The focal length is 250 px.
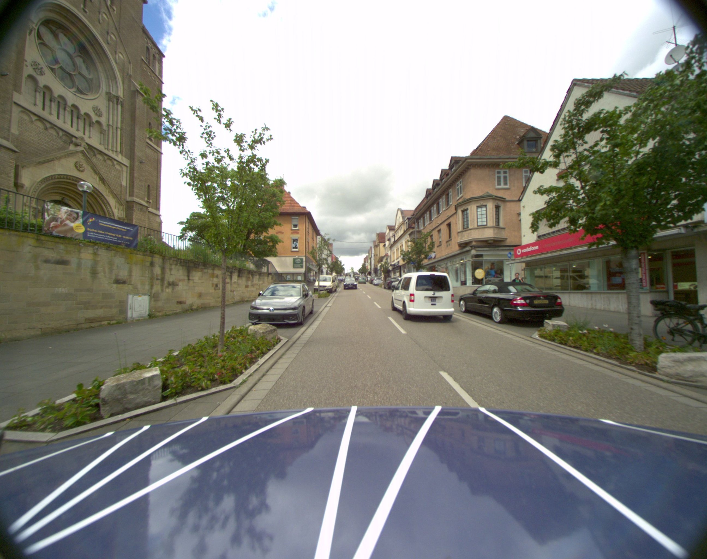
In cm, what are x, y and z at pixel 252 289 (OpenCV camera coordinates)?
(-683, 49, 1652)

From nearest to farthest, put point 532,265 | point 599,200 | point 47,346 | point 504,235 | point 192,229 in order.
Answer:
point 599,200
point 47,346
point 532,265
point 504,235
point 192,229

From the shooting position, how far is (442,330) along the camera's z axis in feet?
26.6

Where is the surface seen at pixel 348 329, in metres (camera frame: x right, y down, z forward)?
(-0.20, 1.60, 8.50)

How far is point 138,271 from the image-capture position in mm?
8877

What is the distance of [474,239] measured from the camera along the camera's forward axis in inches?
737

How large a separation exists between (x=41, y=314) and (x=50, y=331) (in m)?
0.48

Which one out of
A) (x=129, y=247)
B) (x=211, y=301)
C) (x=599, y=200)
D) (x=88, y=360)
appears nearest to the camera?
(x=599, y=200)

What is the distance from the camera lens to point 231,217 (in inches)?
192

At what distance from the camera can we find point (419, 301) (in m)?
7.99

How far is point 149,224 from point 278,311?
17.4 metres

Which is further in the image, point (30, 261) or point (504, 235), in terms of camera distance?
point (504, 235)

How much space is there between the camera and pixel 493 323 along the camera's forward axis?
9124mm

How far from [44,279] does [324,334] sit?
7.42m

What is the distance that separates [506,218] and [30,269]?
23.7 m

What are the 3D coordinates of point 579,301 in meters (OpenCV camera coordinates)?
(10.59, 0.90, 11.72)

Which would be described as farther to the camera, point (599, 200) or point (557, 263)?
point (557, 263)

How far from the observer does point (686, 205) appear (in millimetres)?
4296

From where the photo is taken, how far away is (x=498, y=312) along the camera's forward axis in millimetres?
8431

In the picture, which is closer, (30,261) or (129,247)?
(30,261)

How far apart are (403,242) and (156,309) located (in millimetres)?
37935

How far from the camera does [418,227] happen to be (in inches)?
1327

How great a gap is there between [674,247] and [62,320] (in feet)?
61.5
